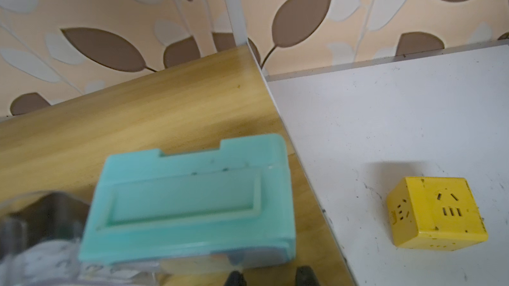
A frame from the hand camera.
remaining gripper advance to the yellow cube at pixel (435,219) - 98 millimeters
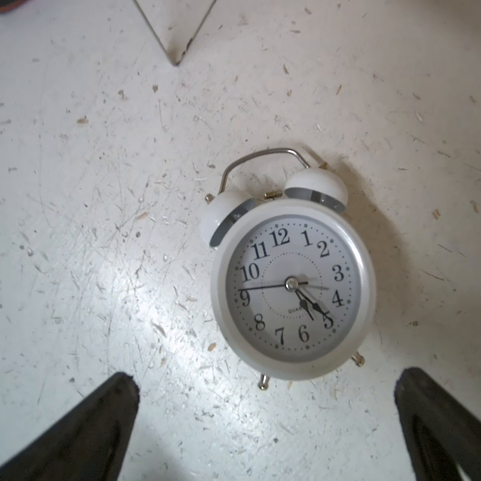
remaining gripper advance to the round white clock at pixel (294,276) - 53 millimeters
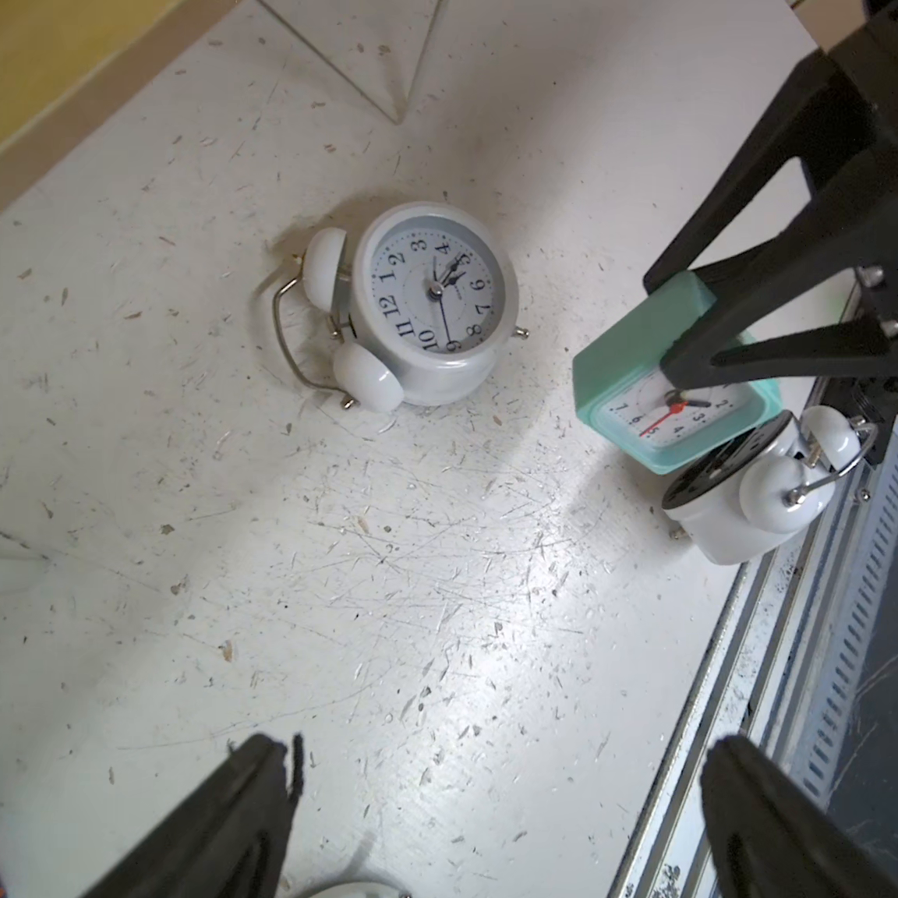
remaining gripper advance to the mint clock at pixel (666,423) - 128 millimeters
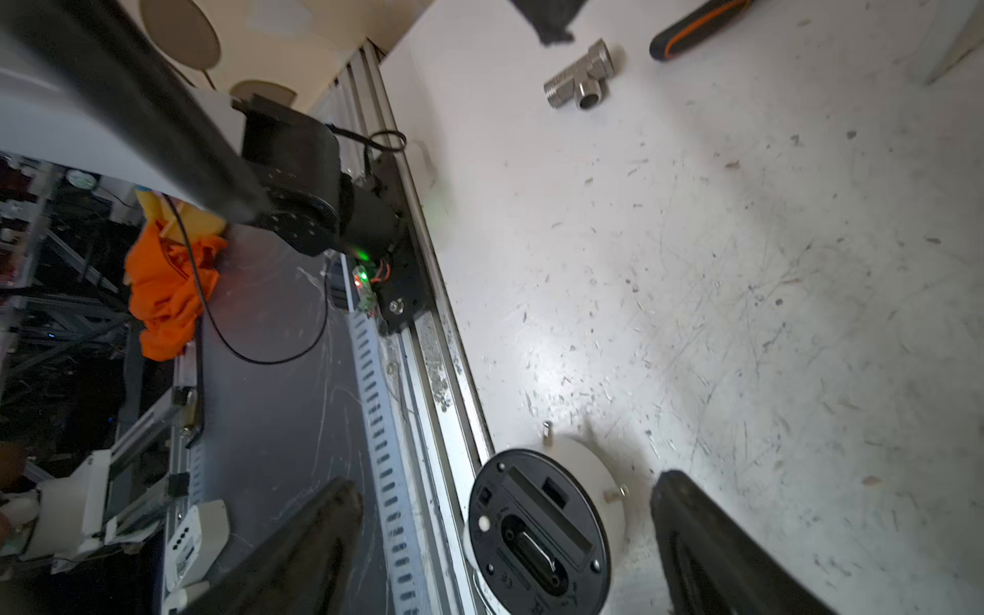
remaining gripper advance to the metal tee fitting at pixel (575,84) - 249 millimeters
